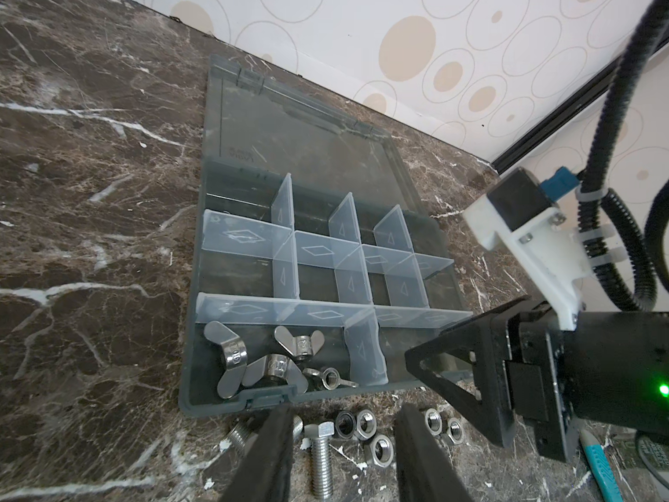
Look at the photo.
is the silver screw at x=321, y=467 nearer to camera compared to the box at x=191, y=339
nope
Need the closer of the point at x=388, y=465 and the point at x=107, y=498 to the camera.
point at x=107, y=498
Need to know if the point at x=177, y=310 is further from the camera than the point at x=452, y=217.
nope
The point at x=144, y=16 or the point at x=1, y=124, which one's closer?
point at x=1, y=124
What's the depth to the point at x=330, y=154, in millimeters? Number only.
437
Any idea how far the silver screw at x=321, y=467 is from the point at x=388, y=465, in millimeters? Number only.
65
